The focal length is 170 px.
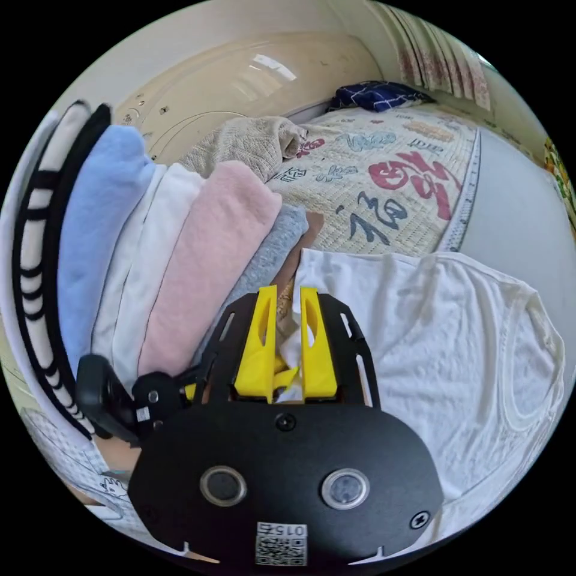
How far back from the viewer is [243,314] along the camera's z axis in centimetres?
9.3

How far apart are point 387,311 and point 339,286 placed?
6.8 centimetres

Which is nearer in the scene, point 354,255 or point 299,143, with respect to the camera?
point 354,255

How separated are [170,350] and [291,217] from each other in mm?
200

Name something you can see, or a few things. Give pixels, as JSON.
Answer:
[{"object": "white shirt", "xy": [456, 348]}]

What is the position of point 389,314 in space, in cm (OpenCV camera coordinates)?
(11.7, 2.4, 16.8)

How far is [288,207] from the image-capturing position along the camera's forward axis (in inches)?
7.75

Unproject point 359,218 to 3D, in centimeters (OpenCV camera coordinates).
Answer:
(11.6, -11.9, 23.9)

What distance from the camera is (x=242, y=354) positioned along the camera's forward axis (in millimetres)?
72

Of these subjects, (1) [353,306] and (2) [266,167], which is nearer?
(1) [353,306]

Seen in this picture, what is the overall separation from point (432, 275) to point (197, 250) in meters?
0.26

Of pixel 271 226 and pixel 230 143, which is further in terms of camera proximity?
pixel 230 143

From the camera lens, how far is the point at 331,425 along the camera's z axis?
0.139 feet

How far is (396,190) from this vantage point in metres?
0.23

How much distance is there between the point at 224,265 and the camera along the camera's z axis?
0.16 metres

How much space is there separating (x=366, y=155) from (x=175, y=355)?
49.9 cm

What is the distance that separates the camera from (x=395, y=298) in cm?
17.3

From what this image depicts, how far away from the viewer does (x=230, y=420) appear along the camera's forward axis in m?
0.04
